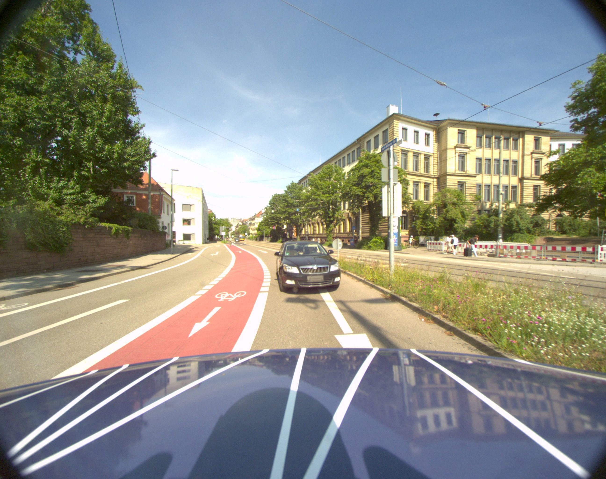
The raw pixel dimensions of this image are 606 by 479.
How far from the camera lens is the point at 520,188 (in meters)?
36.0

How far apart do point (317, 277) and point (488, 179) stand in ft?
143

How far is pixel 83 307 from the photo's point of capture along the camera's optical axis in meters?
5.65

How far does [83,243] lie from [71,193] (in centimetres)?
432

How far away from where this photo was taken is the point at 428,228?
29739mm

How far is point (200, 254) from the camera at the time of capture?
23.2m

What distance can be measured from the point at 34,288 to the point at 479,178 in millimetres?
48384

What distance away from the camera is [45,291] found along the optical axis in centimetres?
731

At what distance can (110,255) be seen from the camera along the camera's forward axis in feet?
46.7

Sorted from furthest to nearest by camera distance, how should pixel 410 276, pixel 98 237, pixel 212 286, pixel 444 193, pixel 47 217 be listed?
pixel 444 193 > pixel 98 237 > pixel 47 217 > pixel 212 286 > pixel 410 276

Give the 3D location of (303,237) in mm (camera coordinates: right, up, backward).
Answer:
(-85, 1249, -65763)

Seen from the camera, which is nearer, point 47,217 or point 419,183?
point 47,217

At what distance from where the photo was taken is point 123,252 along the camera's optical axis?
16.1 m

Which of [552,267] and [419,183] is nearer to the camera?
[552,267]

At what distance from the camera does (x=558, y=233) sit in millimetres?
34286

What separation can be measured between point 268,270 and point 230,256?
10.4 meters

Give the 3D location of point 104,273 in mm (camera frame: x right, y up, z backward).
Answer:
(-9935, -1587, -10606)

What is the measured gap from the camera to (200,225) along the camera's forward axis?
5130cm

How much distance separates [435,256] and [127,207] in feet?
95.0

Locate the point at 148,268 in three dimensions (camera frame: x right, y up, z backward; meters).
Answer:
(-9.75, -1.66, -13.29)

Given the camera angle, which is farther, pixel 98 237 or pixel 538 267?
pixel 98 237

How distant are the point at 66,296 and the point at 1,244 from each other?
176 inches

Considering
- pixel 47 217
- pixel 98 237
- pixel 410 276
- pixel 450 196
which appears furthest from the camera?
pixel 450 196
